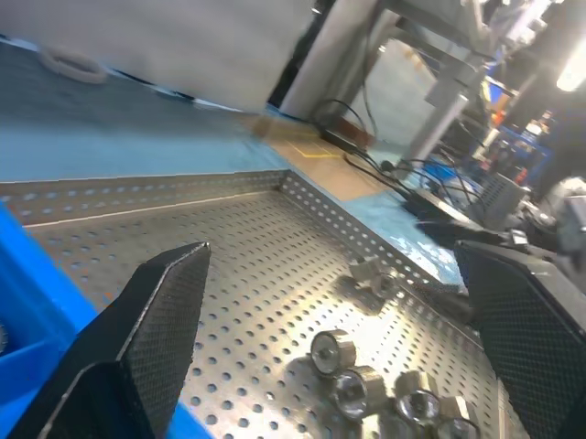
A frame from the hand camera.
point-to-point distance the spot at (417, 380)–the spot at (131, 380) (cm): 26.5
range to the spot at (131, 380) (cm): 6.0
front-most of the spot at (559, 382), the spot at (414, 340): spot at (559, 382)
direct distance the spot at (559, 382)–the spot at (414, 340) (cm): 33.3
